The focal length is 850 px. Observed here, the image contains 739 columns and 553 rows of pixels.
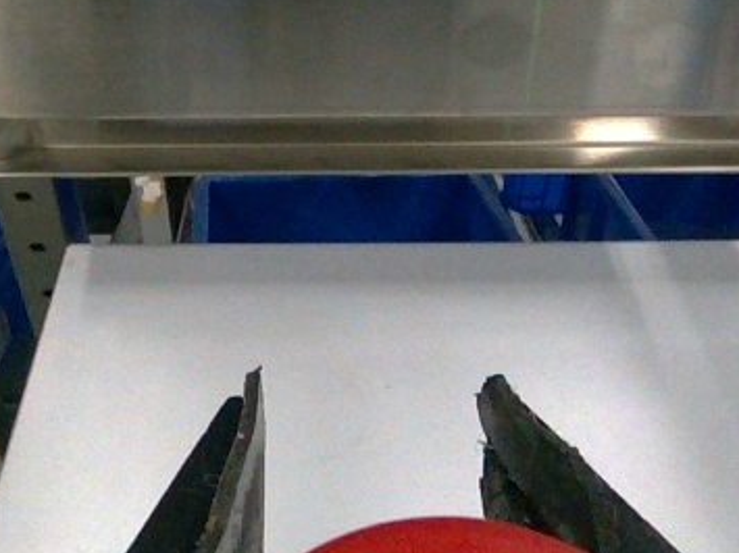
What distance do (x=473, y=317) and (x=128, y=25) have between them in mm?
236

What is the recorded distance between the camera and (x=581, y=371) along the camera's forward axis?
1.450 feet

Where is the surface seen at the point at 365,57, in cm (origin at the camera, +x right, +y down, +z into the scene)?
(-0.2, -9.8, 37.2)

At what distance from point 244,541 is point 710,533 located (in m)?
0.34

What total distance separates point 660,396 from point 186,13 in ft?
0.96

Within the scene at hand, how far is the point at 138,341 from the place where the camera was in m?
0.44

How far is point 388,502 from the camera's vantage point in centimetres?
37.6

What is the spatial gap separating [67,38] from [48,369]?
0.17 metres

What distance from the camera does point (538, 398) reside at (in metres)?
0.43

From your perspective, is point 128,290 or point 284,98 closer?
point 284,98

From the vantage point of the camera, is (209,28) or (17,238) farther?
(17,238)

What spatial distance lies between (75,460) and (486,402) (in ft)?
1.05

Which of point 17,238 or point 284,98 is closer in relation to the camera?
point 284,98

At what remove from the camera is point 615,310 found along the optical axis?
475 mm

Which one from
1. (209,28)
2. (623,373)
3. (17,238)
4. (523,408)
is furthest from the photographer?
(17,238)

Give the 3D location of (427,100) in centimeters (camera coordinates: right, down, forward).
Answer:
(2.7, -8.2, 39.0)

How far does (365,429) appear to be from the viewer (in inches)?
15.99

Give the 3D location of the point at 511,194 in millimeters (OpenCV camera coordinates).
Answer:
(199, -118, 1211)

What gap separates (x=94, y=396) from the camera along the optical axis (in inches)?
16.12

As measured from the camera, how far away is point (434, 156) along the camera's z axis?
419 millimetres

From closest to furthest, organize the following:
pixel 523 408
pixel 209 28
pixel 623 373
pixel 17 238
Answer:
pixel 523 408, pixel 209 28, pixel 623 373, pixel 17 238

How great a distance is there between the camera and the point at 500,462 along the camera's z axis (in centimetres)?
9.5

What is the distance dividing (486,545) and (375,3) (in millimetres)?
320
